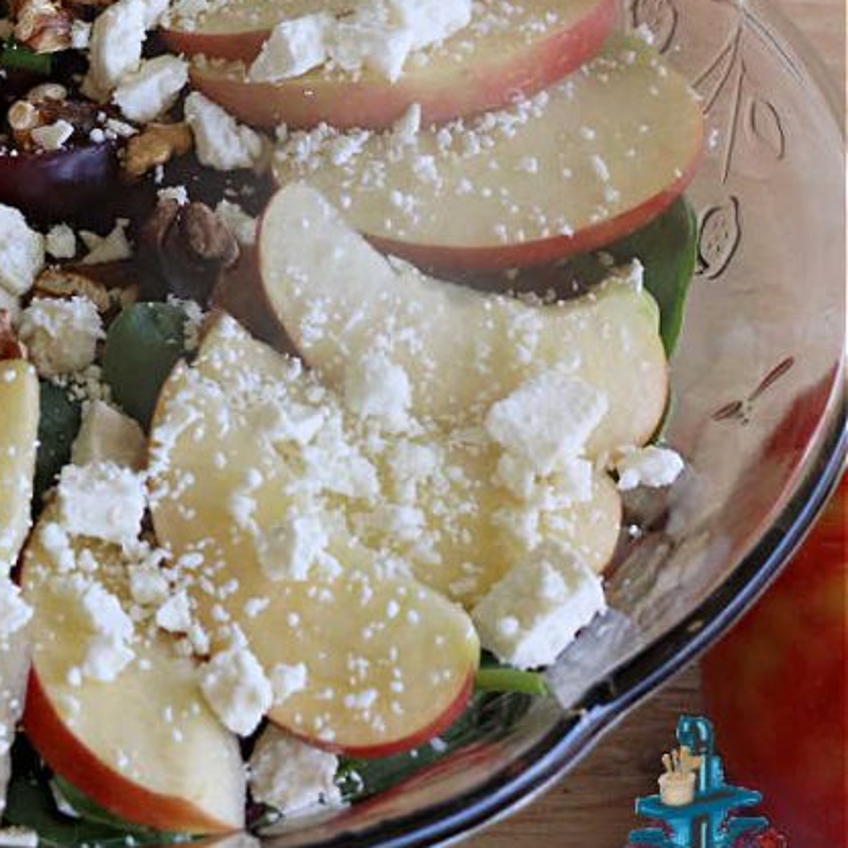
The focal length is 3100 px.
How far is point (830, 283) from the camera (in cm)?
47.7
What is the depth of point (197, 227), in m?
0.46
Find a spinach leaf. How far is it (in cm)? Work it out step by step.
Pixel: (458, 736)
Endpoints: (340, 791), (532, 695)
Size in pixels = √((532 − 340)² + (791 − 695)²) = 215 px
True size ≈ 3.0 cm
Depth = focal length × true size / size in pixels = 3100 × 3.0 / 215 = 43.3 cm
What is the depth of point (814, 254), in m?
0.48
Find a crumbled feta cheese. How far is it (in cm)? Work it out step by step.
Pixel: (538, 607)
Endpoints: (491, 650), (585, 562)
Size in pixels = √((585 − 491)² + (650 − 562)²) = 129 px
True size ≈ 1.8 cm
Depth = focal length × true size / size in pixels = 3100 × 1.8 / 129 = 43.3 cm
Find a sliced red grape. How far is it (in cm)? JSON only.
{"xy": [43, 180], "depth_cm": 47.1}
